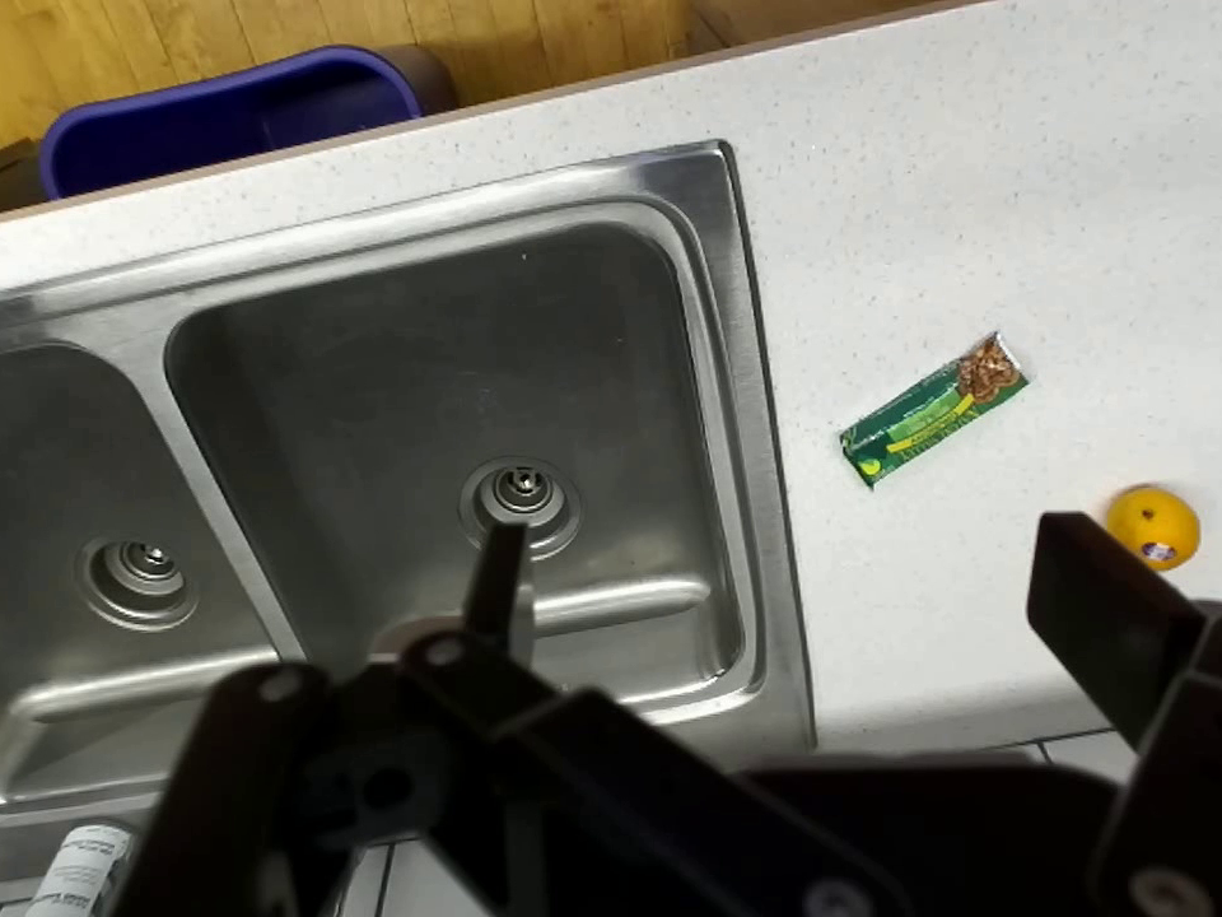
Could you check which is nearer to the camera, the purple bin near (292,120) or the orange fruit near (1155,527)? orange fruit
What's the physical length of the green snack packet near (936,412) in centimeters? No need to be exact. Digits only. 13
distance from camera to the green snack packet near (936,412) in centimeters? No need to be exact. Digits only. 66
